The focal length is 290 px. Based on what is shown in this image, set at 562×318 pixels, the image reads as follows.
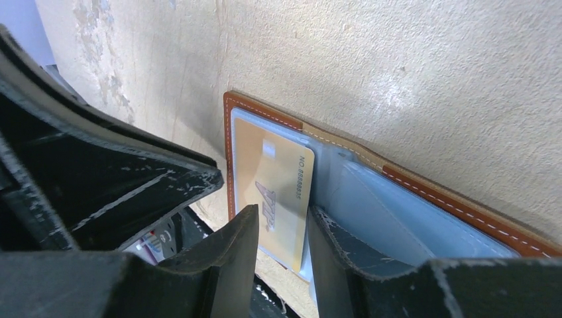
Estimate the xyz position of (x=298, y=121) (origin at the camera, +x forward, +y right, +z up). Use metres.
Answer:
(0.135, 0.006, 0.019)

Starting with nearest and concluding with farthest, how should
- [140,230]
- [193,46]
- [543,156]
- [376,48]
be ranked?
[543,156]
[376,48]
[140,230]
[193,46]

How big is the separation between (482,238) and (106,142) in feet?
0.480

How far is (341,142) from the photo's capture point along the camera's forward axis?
122 millimetres

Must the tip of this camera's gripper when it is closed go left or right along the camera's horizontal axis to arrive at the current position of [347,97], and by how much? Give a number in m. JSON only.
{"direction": "right", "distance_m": 0.026}

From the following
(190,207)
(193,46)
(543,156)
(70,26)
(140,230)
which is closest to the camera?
(543,156)

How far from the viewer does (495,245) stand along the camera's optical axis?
88 mm

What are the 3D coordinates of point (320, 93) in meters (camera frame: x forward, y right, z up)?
(0.123, 0.015, 0.030)

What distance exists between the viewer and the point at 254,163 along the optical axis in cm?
15.9

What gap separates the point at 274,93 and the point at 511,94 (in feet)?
0.307

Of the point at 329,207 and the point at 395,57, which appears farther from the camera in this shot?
the point at 329,207

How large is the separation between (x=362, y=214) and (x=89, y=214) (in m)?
0.121

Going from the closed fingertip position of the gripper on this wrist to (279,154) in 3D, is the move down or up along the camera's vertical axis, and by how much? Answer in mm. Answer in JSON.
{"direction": "up", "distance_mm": 30}

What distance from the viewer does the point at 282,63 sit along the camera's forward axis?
0.429 feet

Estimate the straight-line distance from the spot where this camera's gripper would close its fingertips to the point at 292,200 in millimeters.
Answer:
9

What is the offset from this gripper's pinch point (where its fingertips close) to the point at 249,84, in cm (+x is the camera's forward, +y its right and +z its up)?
(0.3, -1.7, 6.7)

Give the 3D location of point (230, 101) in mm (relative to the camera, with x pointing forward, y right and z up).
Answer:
(162, -31, 35)

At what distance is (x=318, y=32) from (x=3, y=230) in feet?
0.464

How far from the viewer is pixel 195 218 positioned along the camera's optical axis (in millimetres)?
270

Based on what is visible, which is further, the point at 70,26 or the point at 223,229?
the point at 70,26

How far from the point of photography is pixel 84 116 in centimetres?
13.2

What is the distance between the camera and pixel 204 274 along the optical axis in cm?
5.3

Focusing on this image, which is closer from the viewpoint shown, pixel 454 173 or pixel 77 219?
pixel 454 173

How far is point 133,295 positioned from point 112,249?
12.7cm

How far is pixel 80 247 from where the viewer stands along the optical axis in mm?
129

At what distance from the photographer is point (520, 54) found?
75 mm

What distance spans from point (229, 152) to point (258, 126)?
3.7cm
